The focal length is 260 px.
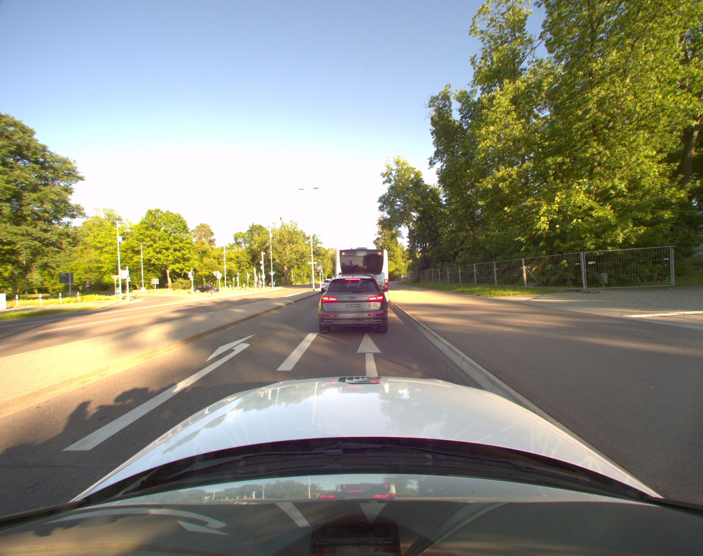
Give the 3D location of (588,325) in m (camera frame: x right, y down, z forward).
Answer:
(5.35, 1.11, 6.07)

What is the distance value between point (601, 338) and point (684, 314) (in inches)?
154

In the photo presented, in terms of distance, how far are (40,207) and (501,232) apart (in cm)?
3967

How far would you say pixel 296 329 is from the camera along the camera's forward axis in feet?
26.1

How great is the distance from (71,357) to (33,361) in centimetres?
51

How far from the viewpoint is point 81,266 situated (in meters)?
64.5

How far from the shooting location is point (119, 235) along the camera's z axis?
73251 millimetres

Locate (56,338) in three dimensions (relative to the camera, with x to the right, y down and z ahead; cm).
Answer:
(-850, 173, 745)

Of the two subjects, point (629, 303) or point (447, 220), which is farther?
point (447, 220)

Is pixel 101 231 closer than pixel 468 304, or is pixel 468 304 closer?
pixel 468 304

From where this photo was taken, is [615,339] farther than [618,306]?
No

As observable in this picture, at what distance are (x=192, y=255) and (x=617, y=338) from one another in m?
84.5

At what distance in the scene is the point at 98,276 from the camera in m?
68.7

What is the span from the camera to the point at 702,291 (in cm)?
1061

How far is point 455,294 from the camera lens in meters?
17.3

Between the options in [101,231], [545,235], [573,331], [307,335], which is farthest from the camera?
[101,231]

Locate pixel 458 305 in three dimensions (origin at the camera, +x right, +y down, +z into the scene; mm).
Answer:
(4343, 1220, 11216)

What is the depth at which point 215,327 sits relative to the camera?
26.4 ft

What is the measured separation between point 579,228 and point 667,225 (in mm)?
4150

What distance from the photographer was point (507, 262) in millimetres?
21239

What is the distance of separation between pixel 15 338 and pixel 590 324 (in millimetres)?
15325

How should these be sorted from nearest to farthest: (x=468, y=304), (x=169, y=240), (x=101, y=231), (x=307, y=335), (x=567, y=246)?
(x=307, y=335) → (x=468, y=304) → (x=567, y=246) → (x=169, y=240) → (x=101, y=231)

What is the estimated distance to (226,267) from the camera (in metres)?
74.6
